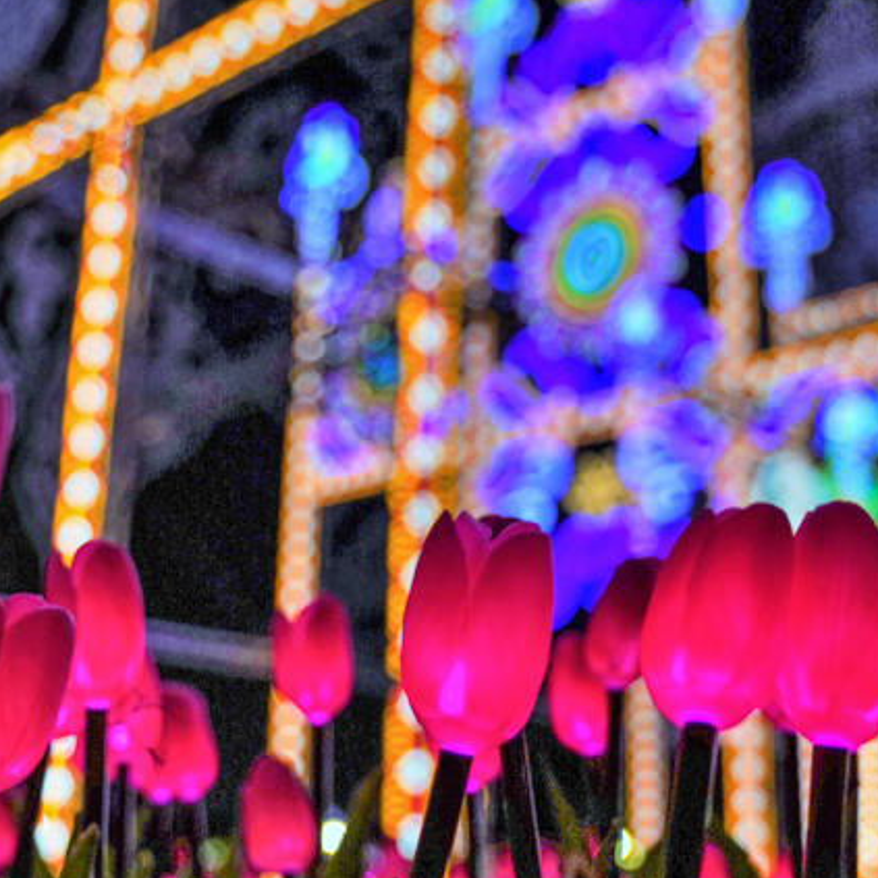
### i wonder if the red tulip flower @ (478, 632) is wider than 2 cm
Options: Yes | No
Yes

### Estimate the distance that separates the tulip light sculpture @ (839, 721) and the red tulip flower @ (478, 632).
Options: 11.6 cm | 25.1 cm
11.6 cm

### The length of the red tulip flower @ (478, 632) is what?
Options: 4.8 cm | 3.3 cm | 6.9 cm
6.9 cm

### What's the camera's distance to the red tulip flower @ (478, 632)?
Options: 71.8 cm | 50.6 cm
50.6 cm

### Where along the depth axis is the tulip light sculpture @ (839, 721), counting from the camera?
Options: 51.4 cm | 86.3 cm
51.4 cm

